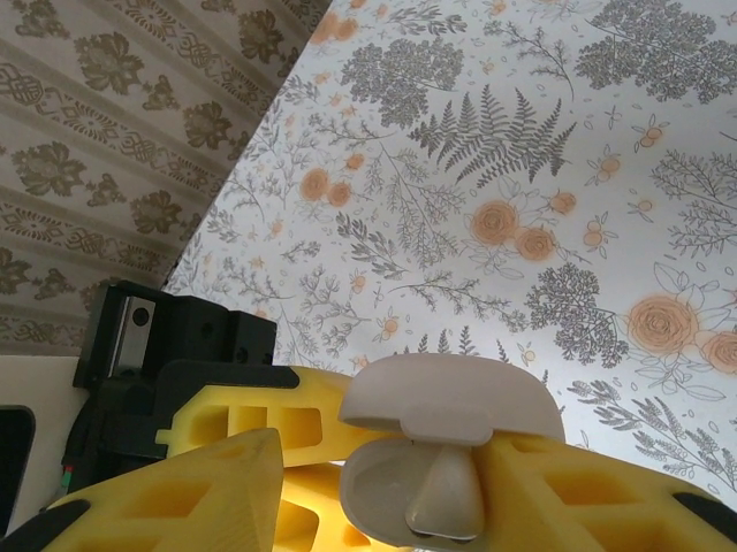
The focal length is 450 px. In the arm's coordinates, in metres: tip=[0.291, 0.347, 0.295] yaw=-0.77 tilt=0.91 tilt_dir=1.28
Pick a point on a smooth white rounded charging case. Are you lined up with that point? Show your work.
Smooth white rounded charging case: pixel (443, 403)
Spot straight below the gripper: (384, 446)
Offset right in the picture ≈ 0.017 m
Offset up in the picture ≈ 0.008 m
Picture right, in the arm's axes = (cos(yaw), sin(yaw)) = (cos(-0.77), sin(-0.77)) = (0.718, -0.696)
Picture up, in the arm's axes = (-sin(yaw), cos(yaw)) = (0.696, 0.718)
Move = offset right × picture right + offset up × picture up = 0.017 × (0.718, -0.696) + 0.008 × (0.696, 0.718) = (0.018, -0.006) m
Goal = tip + move = (0.291, 0.347) + (0.018, -0.006) = (0.309, 0.341) m
Length of the move = √(0.018² + (-0.006)²) = 0.019 m
Lined up (within 0.02 m)? 0.019 < 0.02, so yes
